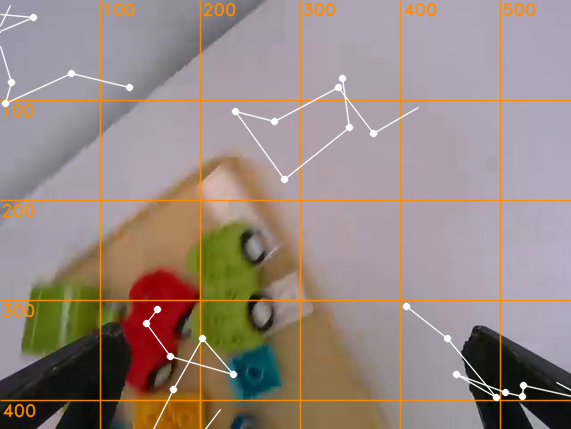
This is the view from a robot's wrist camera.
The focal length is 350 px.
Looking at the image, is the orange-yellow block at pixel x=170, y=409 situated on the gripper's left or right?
Left.
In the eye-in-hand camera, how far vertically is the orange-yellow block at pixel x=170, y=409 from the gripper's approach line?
Down by 17.8 centimeters.
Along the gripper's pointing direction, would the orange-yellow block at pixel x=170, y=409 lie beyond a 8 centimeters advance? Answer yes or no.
Yes.
